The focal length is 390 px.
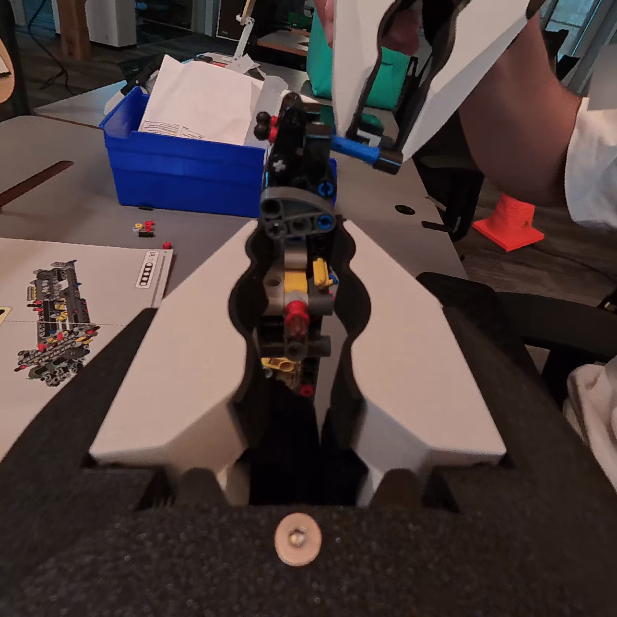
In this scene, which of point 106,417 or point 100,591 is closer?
point 100,591

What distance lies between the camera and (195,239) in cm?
46.1

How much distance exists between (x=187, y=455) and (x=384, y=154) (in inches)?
4.21

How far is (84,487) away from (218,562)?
0.026 metres

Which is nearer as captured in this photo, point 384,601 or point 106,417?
point 384,601

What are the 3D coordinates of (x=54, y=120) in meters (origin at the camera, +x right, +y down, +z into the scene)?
(-0.458, -0.342, 0.657)

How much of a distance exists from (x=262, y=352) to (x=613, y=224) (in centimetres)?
38.2

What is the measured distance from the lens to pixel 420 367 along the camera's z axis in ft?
0.266

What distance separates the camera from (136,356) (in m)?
0.082

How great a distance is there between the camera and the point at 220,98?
1.828 ft

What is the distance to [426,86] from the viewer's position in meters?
0.123

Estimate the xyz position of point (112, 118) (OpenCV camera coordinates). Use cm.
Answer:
(-24.2, -23.6, 44.9)

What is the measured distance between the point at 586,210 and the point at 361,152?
337 mm

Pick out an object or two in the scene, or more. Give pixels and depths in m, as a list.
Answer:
- black-and-grey lego assembly [294, 288]: 0.125 m
- blue bin [183, 169]: 0.460 m

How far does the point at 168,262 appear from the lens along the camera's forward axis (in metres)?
0.412

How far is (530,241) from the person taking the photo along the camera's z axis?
2.247 meters

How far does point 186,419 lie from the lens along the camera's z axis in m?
0.071
